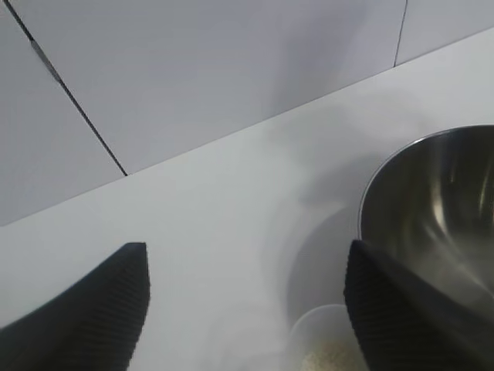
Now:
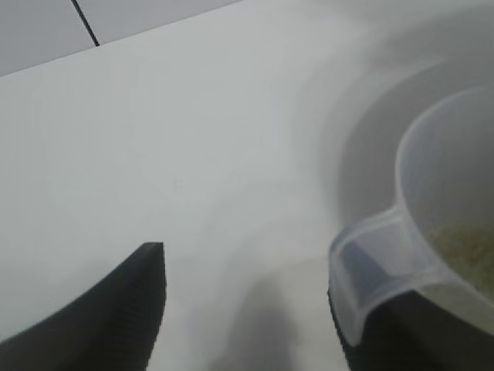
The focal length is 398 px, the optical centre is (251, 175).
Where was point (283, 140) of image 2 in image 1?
[253, 272]
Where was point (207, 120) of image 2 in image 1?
[205, 255]
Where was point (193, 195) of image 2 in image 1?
[202, 314]
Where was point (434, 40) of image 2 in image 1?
[341, 194]
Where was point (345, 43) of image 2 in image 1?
[288, 192]
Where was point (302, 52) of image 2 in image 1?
[262, 198]
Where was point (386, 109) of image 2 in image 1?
[311, 250]
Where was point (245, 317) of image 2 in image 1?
out of view
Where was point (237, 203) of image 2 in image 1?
[229, 319]
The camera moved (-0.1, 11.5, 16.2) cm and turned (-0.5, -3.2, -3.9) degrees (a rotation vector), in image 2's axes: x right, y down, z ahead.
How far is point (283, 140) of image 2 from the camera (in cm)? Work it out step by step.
In image 1: (253, 272)
Lens distortion: small
Without the rotation = (253, 272) rotated by (0.5, 3.2, 3.9) degrees = (269, 269)
Shift in y = 269 - 140 = 129 px
Pixels from centre = 269 - 175 = 94 px
Depth = (focal length * move down - pixels from centre * move ahead) / shift = (398 * 11.5 - 94 * 16.2) / 129 = (4577 - 1522.8) / 129 = 3054.2 / 129 = 23.7 cm
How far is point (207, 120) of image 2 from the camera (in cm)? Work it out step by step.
In image 1: (205, 255)
Lens distortion: small
Without the rotation = (205, 255) rotated by (0.5, 3.2, 3.9) degrees = (222, 248)
Shift in y = 248 - 120 = 128 px
Pixels from centre = 248 - 175 = 73 px
Depth = (focal length * move down - pixels from centre * move ahead) / shift = (398 * 11.5 - 73 * 16.2) / 128 = (4577 - 1182.6) / 128 = 3394.4 / 128 = 26.5 cm
